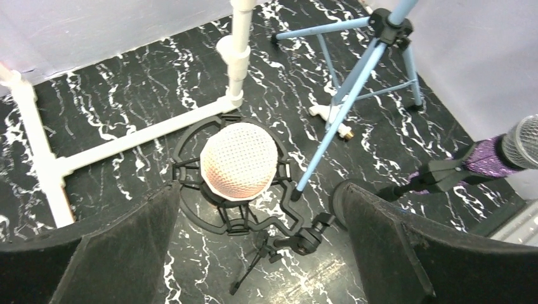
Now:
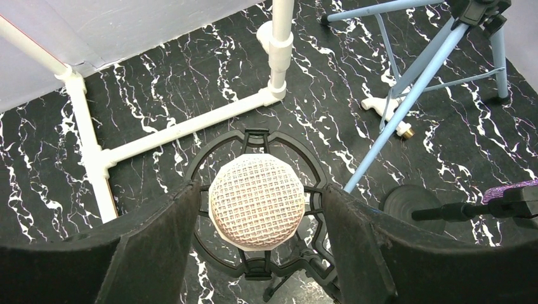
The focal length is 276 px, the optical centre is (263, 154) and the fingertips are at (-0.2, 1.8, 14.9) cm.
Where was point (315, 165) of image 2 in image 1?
[282, 149]
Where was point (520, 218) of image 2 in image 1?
[430, 185]
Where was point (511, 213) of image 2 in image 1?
[425, 185]
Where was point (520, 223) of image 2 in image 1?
[430, 190]
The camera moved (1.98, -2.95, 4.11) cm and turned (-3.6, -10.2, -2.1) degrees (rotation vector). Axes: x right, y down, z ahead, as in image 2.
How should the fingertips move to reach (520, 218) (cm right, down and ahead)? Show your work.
Same point in image 1: (430, 185)
Lens distortion: small
Corrected for the turn = (430, 185) rotated by (3.6, 10.2, 2.1) degrees = (504, 178)
Shift in y = 178 - 218 = -40 px
Pixels from centre = 178 - 154 = 24 px
Depth = (focal length * move down - pixels from centre * move ahead) / shift = (276 * (-2.95) - 24 * 4.11) / (-40) = (-814.2 - 98.64) / (-40) = -912.84 / (-40) = 22.8 cm
Right of the camera ≈ 21.6 cm
Down from the camera ≈ 5.3 cm
From the fingertips = (right, down, depth) - fingertips = (21.6, 5.3, 22.8) - (-0.2, 1.8, 14.9) = (21.8, 3.5, 7.9) cm
Between the fingers? no
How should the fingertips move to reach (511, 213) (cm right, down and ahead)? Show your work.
Same point in image 1: (425, 185)
Lens distortion: small
Corrected for the turn = (425, 185) rotated by (3.6, 10.2, 2.1) degrees = (497, 178)
Shift in y = 178 - 213 = -35 px
Pixels from centre = 178 - 154 = 24 px
Depth = (focal length * move down - pixels from centre * move ahead) / shift = (276 * (-2.95) - 24 * 4.11) / (-35) = (-814.2 - 98.64) / (-35) = -912.84 / (-35) = 26.1 cm
Right of the camera ≈ 23.9 cm
Down from the camera ≈ 5.7 cm
From the fingertips = (right, down, depth) - fingertips = (23.9, 5.7, 26.1) - (-0.2, 1.8, 14.9) = (24.1, 3.9, 11.2) cm
Between the fingers? no
